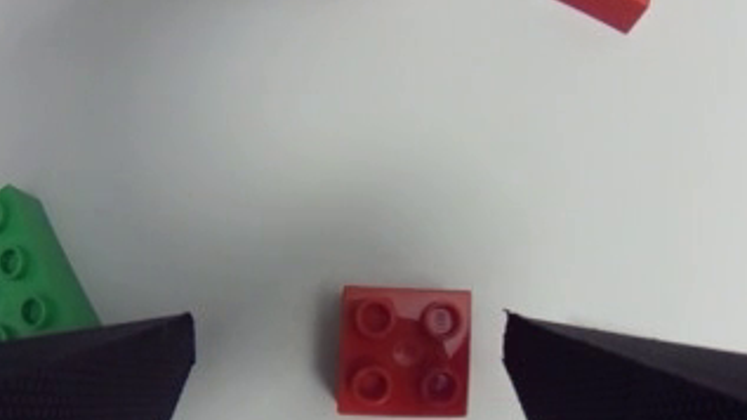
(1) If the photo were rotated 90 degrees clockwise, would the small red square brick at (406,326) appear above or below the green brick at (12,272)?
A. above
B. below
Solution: B.
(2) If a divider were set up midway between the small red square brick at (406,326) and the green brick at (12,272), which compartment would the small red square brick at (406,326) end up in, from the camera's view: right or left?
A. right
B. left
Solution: A.
